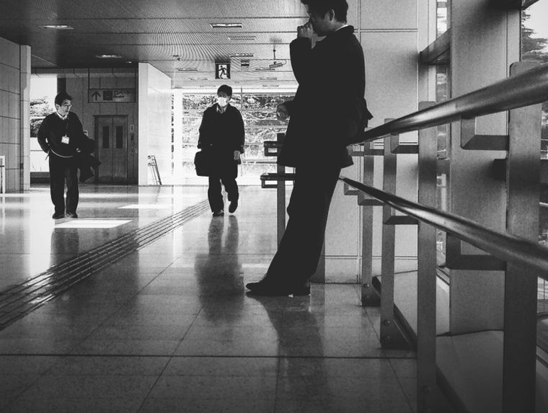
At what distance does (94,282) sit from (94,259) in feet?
3.94

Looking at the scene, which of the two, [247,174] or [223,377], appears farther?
[247,174]

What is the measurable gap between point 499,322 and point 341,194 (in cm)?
230

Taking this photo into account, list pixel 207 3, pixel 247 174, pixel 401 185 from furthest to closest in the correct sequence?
pixel 247 174 → pixel 207 3 → pixel 401 185

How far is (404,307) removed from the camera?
4.13 metres

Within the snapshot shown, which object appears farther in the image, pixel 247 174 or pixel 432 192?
pixel 247 174

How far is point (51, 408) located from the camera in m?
2.70

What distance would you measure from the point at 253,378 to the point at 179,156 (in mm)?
28426

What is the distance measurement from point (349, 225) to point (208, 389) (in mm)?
3102

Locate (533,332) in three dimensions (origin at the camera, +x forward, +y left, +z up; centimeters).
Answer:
(159, -48, -23)

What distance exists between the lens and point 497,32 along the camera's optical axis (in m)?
3.97

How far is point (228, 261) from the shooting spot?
6644 millimetres

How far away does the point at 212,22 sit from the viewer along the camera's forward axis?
17.6 meters

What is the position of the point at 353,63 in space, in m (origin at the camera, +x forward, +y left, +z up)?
(4.33, -0.41, 0.75)

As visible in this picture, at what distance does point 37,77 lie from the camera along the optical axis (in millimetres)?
28124

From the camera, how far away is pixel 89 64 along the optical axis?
25236 mm

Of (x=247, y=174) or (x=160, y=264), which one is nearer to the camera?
(x=160, y=264)

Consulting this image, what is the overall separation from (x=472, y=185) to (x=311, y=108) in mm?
934

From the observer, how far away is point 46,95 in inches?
1207

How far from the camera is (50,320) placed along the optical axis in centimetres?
415

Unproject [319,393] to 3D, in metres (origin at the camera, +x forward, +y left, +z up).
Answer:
(2.91, -0.16, -0.64)

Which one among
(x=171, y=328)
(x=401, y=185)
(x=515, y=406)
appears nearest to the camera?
(x=515, y=406)

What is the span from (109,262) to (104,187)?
17.7 metres
